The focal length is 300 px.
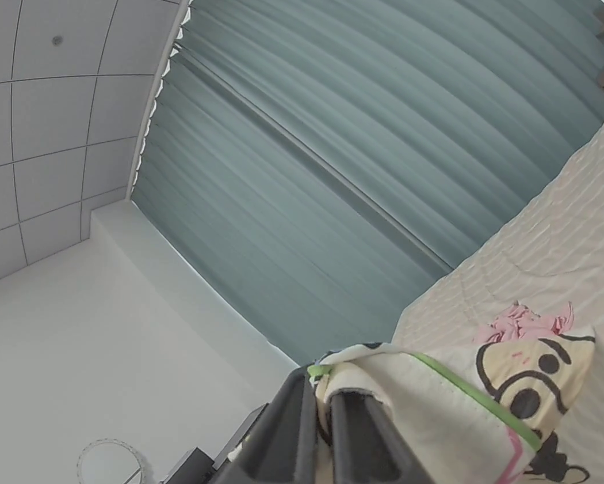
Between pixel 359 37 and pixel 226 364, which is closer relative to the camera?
pixel 359 37

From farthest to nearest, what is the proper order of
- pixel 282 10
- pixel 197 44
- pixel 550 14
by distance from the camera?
pixel 197 44, pixel 282 10, pixel 550 14

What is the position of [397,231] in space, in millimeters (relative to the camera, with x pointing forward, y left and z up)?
(1742, -577, 59)

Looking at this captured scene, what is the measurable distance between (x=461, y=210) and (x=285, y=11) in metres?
1.572

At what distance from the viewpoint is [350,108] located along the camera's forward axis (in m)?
1.581

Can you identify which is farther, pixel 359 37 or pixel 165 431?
pixel 165 431

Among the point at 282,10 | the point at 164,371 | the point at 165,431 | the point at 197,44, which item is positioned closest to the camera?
the point at 282,10

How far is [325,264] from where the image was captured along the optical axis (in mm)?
2096

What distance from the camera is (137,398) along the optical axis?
2.112 meters

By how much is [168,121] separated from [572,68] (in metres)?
2.782

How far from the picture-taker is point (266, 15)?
1547 millimetres

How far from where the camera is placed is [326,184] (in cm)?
184.0

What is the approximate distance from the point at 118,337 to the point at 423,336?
2456 millimetres

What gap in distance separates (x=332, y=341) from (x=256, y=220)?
113.5 cm

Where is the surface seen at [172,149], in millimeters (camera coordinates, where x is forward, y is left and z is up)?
(2356, 1118, 769)

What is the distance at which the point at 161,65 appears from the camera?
2.019 m

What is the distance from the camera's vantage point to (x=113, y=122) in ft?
6.791

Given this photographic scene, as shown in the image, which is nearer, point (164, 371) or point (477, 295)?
point (477, 295)

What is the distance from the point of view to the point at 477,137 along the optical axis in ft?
4.386

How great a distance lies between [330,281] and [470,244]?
989 mm

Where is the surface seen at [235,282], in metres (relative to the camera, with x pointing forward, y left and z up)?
(2.598, 0.584, -0.360)

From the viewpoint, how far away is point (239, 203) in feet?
7.326

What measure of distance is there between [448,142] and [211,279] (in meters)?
2.261
